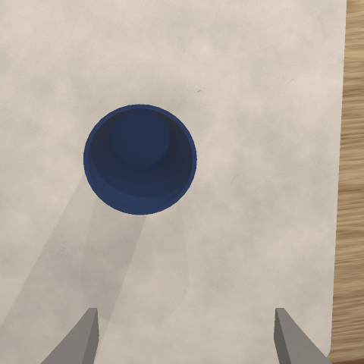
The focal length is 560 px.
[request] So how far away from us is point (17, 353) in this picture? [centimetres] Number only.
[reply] 52.6
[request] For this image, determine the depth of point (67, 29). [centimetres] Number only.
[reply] 45.7
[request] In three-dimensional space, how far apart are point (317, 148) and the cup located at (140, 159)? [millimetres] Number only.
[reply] 157
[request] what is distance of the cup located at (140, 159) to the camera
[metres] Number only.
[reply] 0.484
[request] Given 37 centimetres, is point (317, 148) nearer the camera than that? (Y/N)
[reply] N.
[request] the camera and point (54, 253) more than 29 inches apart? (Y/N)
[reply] N.
